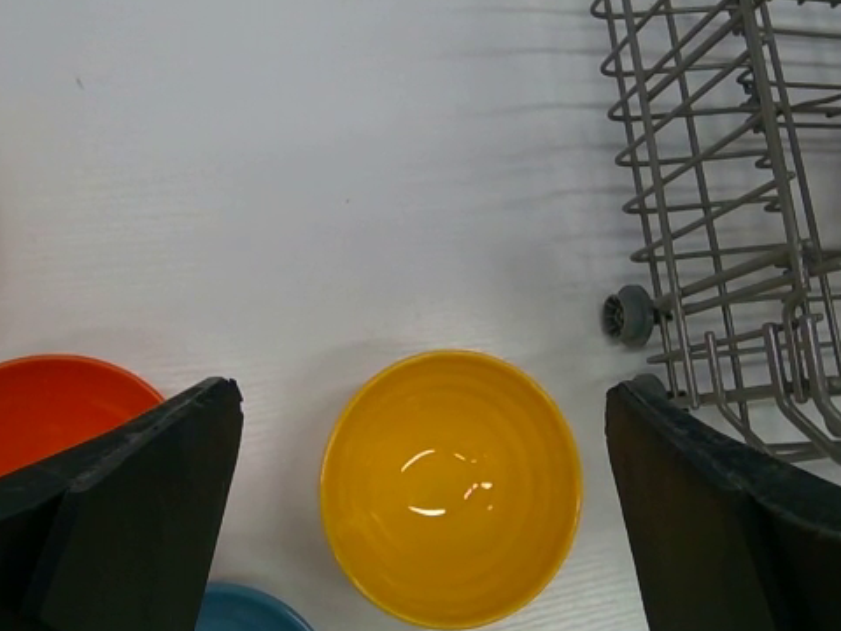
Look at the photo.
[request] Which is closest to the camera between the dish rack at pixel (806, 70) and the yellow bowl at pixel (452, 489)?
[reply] yellow bowl
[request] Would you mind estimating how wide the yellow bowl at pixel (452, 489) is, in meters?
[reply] 0.124
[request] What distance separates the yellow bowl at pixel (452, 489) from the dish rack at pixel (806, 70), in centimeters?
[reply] 37.8
